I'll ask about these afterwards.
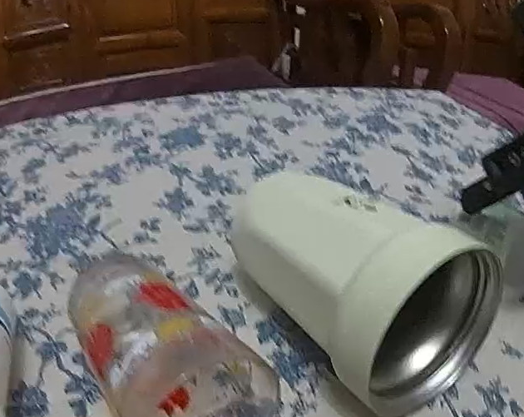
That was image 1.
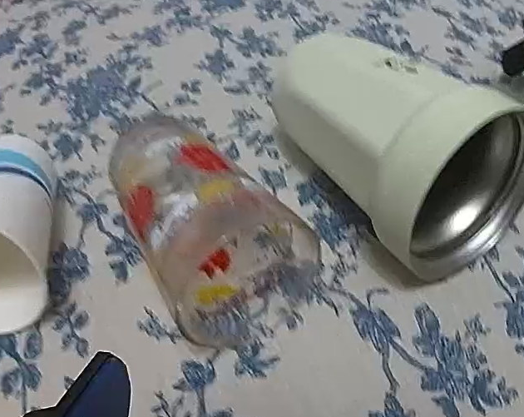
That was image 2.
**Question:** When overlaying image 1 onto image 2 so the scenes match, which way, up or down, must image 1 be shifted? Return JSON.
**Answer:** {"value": "up"}

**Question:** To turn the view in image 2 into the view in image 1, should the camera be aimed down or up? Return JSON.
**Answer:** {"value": "up"}

